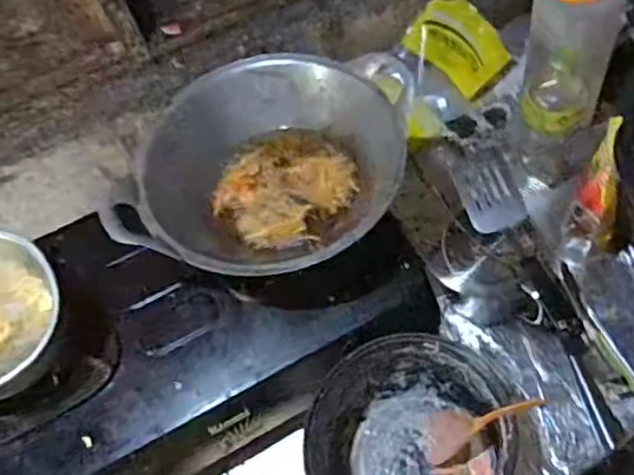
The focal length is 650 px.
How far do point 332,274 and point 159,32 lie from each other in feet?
1.48

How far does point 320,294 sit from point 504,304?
0.770ft

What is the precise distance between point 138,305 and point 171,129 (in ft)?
0.72

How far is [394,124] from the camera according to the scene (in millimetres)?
794

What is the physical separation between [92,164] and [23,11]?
21.2 cm

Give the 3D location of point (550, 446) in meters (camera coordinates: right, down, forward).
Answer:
(0.299, 0.267, 0.777)

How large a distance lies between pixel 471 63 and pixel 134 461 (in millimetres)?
768

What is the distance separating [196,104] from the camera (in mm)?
872

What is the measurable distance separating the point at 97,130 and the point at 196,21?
0.21m

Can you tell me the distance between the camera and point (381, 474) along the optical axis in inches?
31.18

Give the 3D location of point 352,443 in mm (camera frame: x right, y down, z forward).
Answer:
(47, 268, 823)

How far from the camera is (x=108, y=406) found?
2.601ft

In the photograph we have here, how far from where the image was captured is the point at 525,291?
79.3 centimetres

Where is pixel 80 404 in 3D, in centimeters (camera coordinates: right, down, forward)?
(-27.1, 20.1, 80.5)

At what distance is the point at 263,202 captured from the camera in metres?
0.85

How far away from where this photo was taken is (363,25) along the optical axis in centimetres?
104.0

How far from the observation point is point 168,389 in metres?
0.79

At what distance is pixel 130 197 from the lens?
826mm
